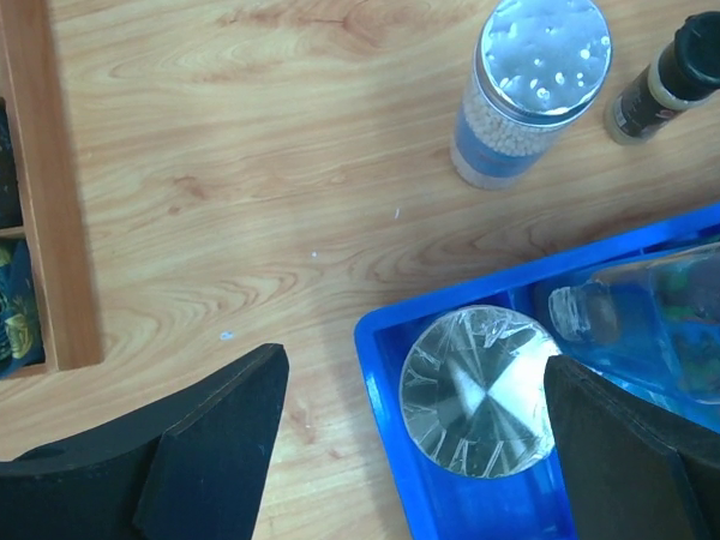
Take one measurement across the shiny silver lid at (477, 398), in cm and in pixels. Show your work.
Physical size ≈ 6.7 cm
Opposite edges: (473, 476), (482, 306)
Apparent size = √((482 − 473)² + (476 − 306)²) = 170 px
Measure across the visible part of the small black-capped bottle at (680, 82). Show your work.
Physical size ≈ 3.5 cm
Opposite edges: (655, 60), (702, 102)
Apparent size = √((702 − 655)² + (102 − 60)²) = 63 px
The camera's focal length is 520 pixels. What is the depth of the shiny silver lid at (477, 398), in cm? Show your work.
Depth = focal length × physical size / apparent size = 520 × 6.7 / 170 = 20.5 cm
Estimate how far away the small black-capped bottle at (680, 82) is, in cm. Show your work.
Depth = focal length × physical size / apparent size = 520 × 3.5 / 63 = 28.9 cm
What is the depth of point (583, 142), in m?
0.368
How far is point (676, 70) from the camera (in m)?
0.273
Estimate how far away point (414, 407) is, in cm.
20.4
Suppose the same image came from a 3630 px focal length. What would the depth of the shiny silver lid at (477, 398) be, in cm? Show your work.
Depth = focal length × physical size / apparent size = 3630 × 6.7 / 170 = 143.1 cm
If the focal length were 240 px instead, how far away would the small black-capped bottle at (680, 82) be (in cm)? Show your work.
Depth = focal length × physical size / apparent size = 240 × 3.5 / 63 = 13.3 cm
